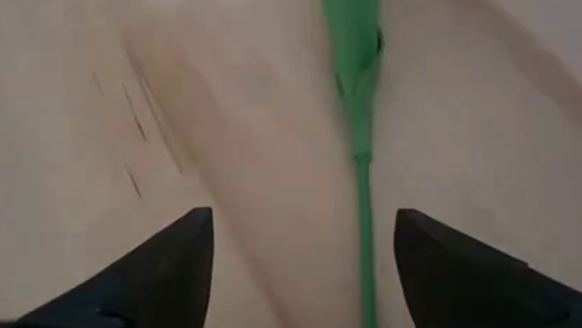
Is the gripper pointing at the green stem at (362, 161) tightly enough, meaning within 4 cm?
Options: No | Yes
Yes
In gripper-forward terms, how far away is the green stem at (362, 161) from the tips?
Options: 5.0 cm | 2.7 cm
5.0 cm
